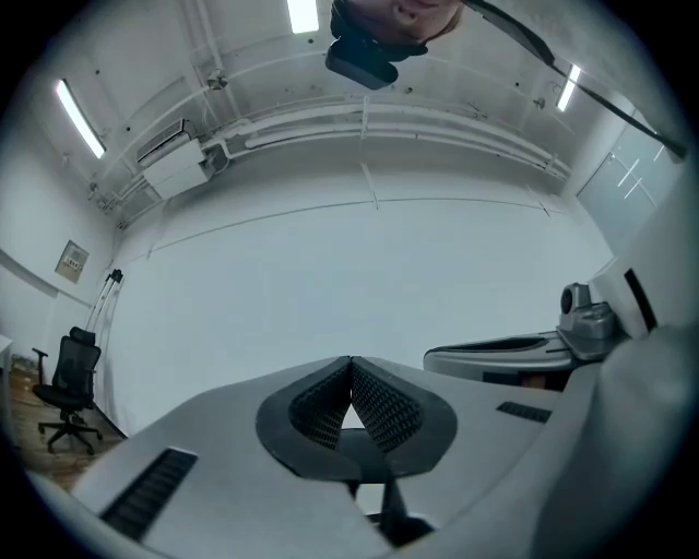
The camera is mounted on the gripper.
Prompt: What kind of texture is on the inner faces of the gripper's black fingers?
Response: a raised, grid-like texture

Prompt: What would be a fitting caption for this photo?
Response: A fisheye view from a gripper shows a white room with pipes and lights overhead.

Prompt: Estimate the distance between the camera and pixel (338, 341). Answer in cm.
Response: About 89 centimeters

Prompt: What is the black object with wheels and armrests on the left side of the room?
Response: an office chair

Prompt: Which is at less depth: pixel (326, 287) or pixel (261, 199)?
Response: Pixel (326, 287)

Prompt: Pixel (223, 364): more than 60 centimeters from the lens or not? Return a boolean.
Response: True

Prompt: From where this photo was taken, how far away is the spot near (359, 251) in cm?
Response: About 113 centimeters

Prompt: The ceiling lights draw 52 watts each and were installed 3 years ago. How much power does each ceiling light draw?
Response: Each ceiling light draws 52 watts.

